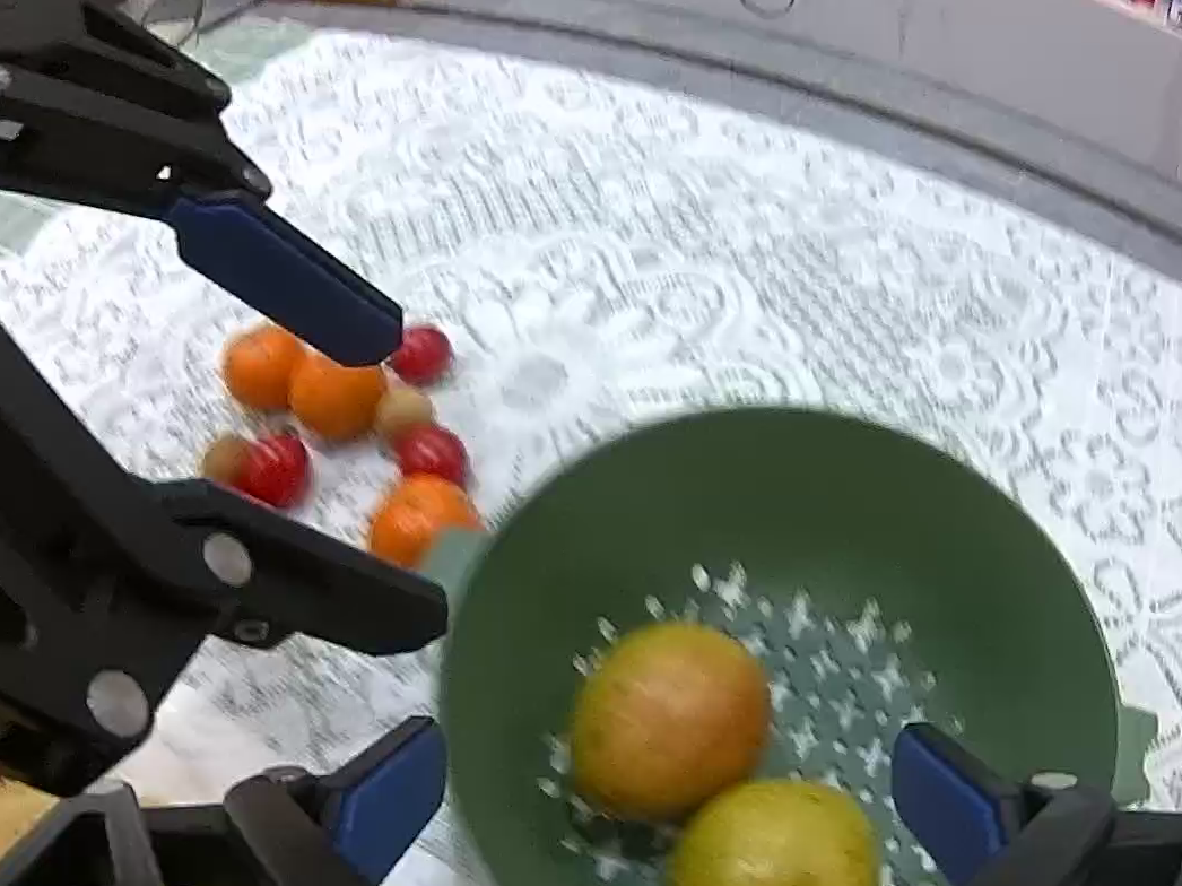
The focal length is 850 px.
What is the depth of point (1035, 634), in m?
0.260
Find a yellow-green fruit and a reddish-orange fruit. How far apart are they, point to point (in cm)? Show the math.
Yellow-green fruit: at (775, 875), depth: about 21.4 cm
Reddish-orange fruit: at (668, 719), depth: about 24.0 cm
Gap across the image: about 4.8 cm
Depth gap = 24.0 - 21.4 = 2.6 cm
Distance = sqrt(gap across the image^2 + depth gap^2) = sqrt(4.8^2 + 2.6^2) = 5.5 cm
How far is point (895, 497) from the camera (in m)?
0.287
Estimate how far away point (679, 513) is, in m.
0.300
